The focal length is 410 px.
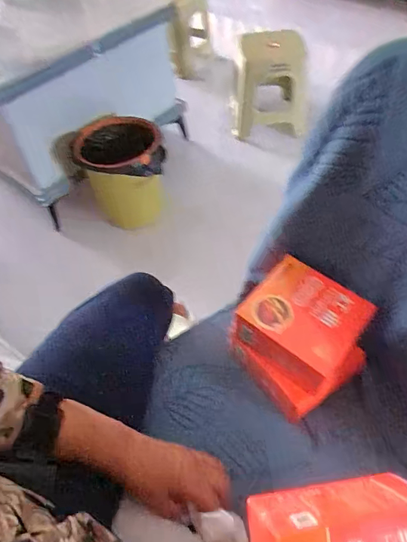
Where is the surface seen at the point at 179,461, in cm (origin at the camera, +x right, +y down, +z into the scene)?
(-2.7, 21.4, 46.4)

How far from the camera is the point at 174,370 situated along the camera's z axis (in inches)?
24.32

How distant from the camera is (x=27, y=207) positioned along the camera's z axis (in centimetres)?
226.7

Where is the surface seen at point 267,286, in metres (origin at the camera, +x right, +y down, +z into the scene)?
(0.084, 0.020, 0.537)

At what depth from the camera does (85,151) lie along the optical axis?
1.45m

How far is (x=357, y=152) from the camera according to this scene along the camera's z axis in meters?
0.46

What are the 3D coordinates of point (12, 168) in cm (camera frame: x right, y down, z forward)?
(-63.1, -34.1, 135.5)

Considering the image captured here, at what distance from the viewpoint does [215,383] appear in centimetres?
59.6

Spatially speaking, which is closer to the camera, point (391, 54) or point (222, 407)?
point (391, 54)

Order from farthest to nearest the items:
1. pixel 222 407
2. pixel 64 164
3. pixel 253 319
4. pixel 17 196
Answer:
pixel 17 196
pixel 64 164
pixel 222 407
pixel 253 319

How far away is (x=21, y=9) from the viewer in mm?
1593

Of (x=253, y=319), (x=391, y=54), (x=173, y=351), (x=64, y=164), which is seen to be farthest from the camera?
(x=64, y=164)

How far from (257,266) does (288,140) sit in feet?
4.04

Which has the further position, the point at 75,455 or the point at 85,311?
the point at 85,311

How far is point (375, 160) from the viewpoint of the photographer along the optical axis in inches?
17.70

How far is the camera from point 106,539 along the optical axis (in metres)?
0.36

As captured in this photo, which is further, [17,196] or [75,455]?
[17,196]

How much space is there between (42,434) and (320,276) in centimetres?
38.2

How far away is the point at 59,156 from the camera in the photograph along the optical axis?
127.3cm

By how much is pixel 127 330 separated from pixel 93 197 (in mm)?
858

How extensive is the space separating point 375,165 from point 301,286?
6.76 inches

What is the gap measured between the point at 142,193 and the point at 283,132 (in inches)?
27.90

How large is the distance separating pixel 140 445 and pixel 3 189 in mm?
2115
